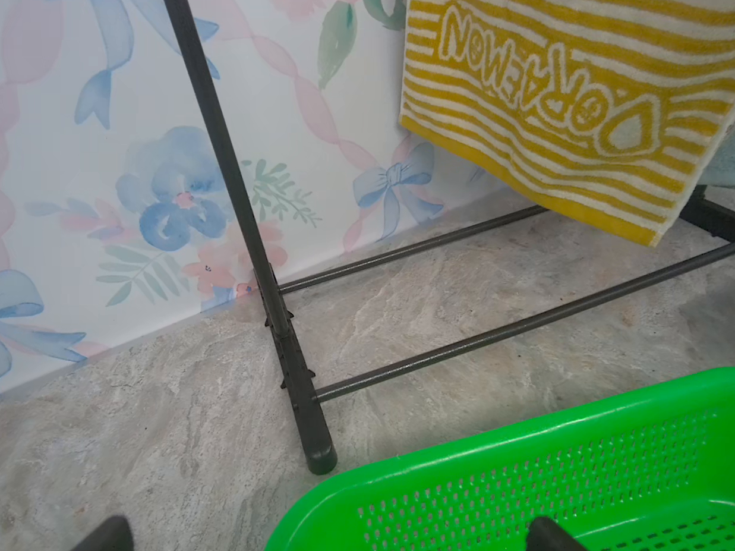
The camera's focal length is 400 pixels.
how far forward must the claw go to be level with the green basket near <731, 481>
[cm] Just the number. 13.4
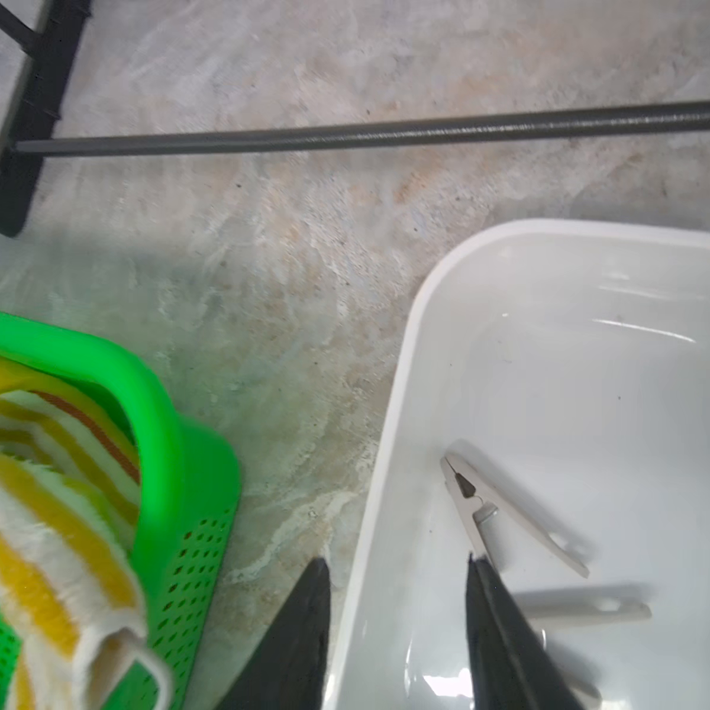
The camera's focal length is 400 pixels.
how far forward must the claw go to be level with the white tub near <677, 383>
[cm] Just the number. 10.4
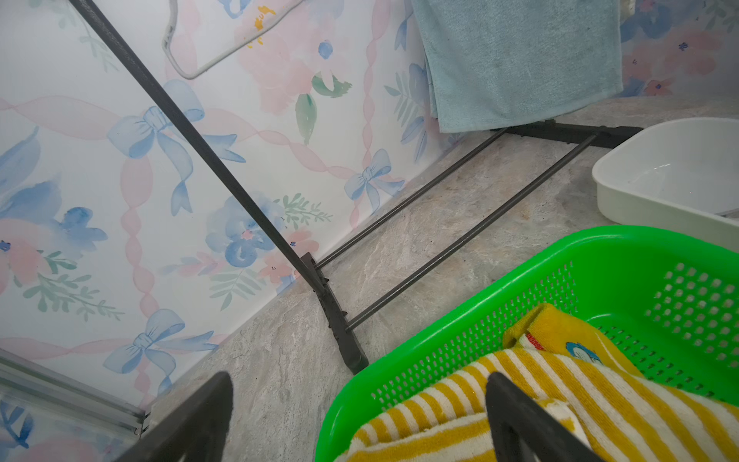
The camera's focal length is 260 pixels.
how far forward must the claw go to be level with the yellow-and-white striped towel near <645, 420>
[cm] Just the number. 3.6
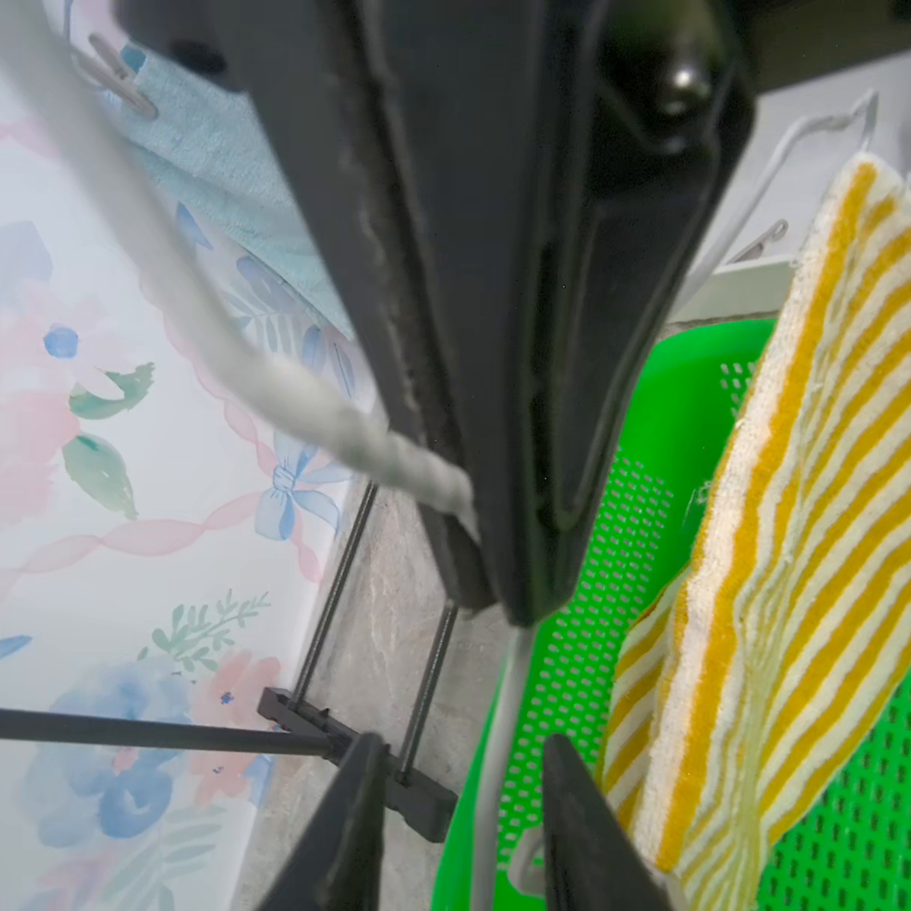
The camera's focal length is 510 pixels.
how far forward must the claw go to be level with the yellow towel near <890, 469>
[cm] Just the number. 9.4
